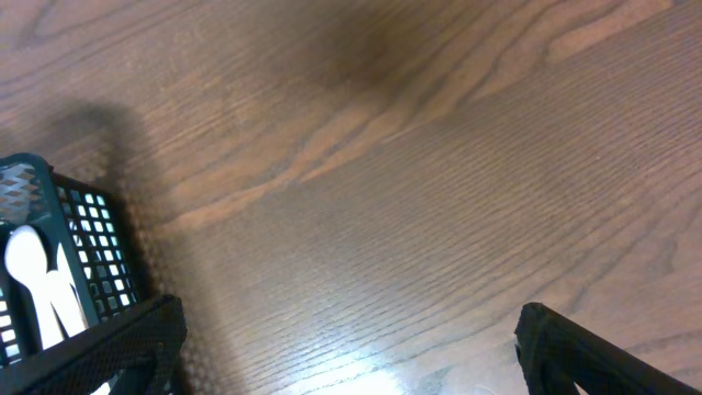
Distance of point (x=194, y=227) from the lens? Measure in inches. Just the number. 12.2
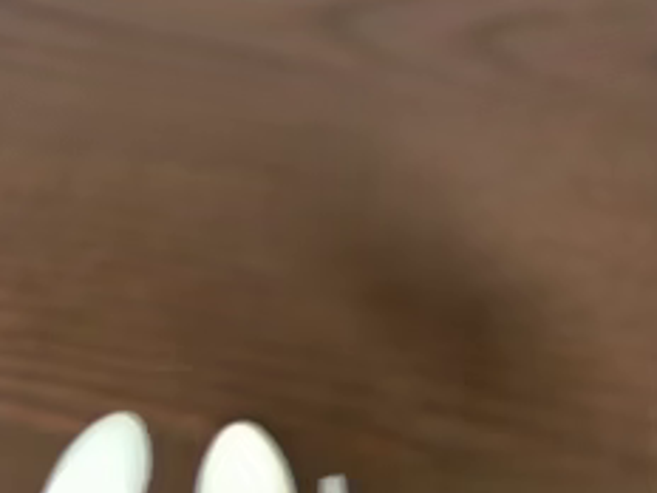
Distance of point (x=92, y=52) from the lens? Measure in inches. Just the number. 20.1
